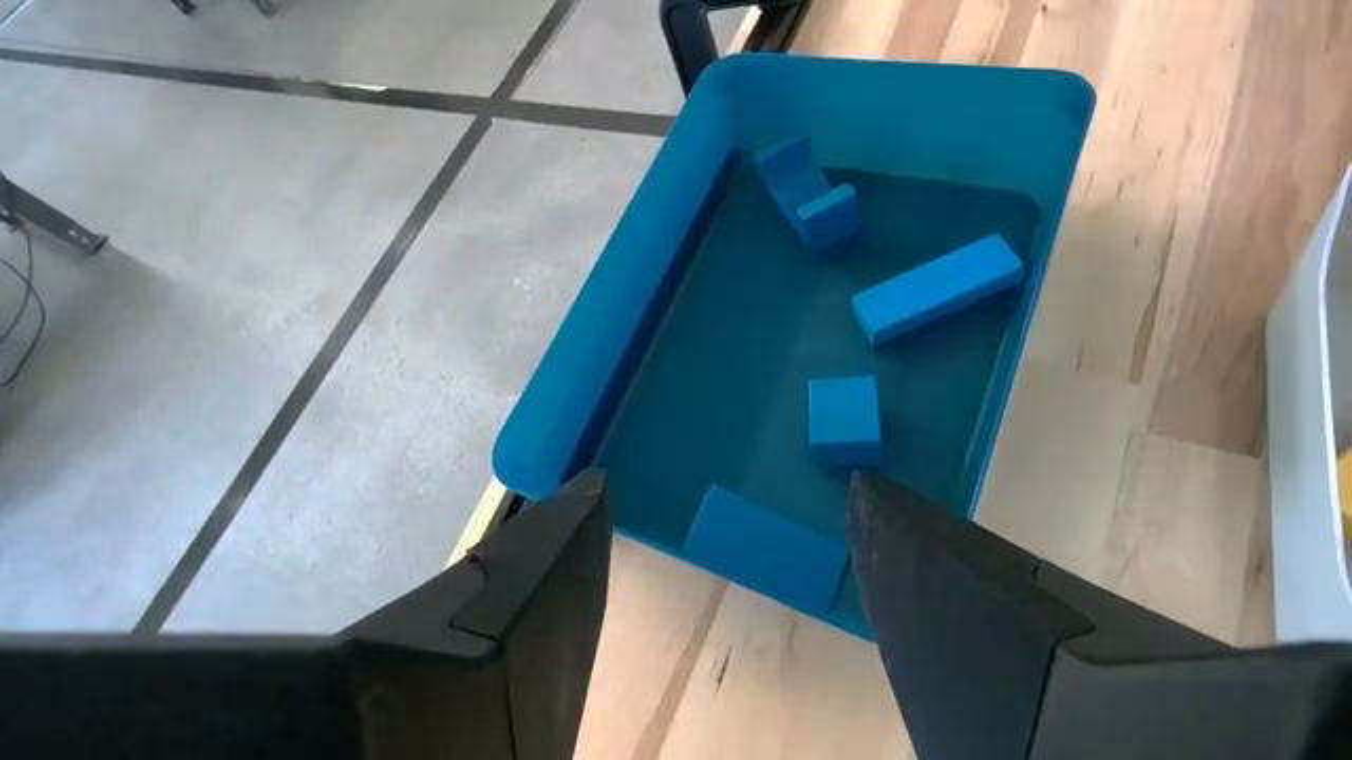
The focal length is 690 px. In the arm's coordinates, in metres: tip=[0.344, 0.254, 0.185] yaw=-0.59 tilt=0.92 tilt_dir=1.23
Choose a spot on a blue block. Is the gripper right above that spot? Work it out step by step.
Blue block: at (979, 271)
Going straight down, the gripper lands at: (865, 671)
Gap right in the picture ≈ 0.076 m
Gap up in the picture ≈ 0.164 m
Picture right, in the arm's axes = (cos(yaw), sin(yaw)) = (cos(-0.59), sin(-0.59)) = (0.831, -0.556)
Picture up, in the arm's axes = (-sin(yaw), cos(yaw)) = (0.556, 0.831)
Move = gap right × picture right + gap up × picture up = 0.076 × (0.831, -0.556) + 0.164 × (0.556, 0.831) = (0.154, 0.094) m
Goal = tip + move = (0.344, 0.254) + (0.154, 0.094) = (0.498, 0.348) m
Distance to move = √(0.154² + 0.094²) = 0.180 m
Lined up (within 0.02 m)? 0.180 ≥ 0.02, so no
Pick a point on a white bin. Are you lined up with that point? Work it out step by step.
White bin: at (1312, 313)
Going straight down, the gripper lands at: (865, 671)
Gap right in the picture ≈ 0.169 m
Gap up in the picture ≈ 0.099 m
Picture right, in the arm's axes = (cos(yaw), sin(yaw)) = (cos(-0.59), sin(-0.59)) = (0.831, -0.556)
Picture up, in the arm's axes = (-sin(yaw), cos(yaw)) = (0.556, 0.831)
Move = gap right × picture right + gap up × picture up = 0.169 × (0.831, -0.556) + 0.099 × (0.556, 0.831) = (0.195, -0.012) m
Goal = tip + move = (0.344, 0.254) + (0.195, -0.012) = (0.539, 0.242) m
Distance to move = √(0.195² + (-0.012)²) = 0.195 m
Lined up (within 0.02 m)? 0.195 ≥ 0.02, so no
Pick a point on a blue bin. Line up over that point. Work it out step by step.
Blue bin: at (706, 326)
Going straight down, the gripper lands at: (865, 671)
Gap right in the picture ≈ -0.058 m
Gap up in the picture ≈ 0.173 m
Picture right, in the arm's axes = (cos(yaw), sin(yaw)) = (cos(-0.59), sin(-0.59)) = (0.831, -0.556)
Picture up, in the arm's axes = (-sin(yaw), cos(yaw)) = (0.556, 0.831)
Move = gap right × picture right + gap up × picture up = -0.058 × (0.831, -0.556) + 0.173 × (0.556, 0.831) = (0.048, 0.176) m
Goal = tip + move = (0.344, 0.254) + (0.048, 0.176) = (0.392, 0.430) m
Distance to move = √(0.048² + 0.176²) = 0.182 m
Lined up before moving (within 0.02 m)? 0.182 ≥ 0.02, so no
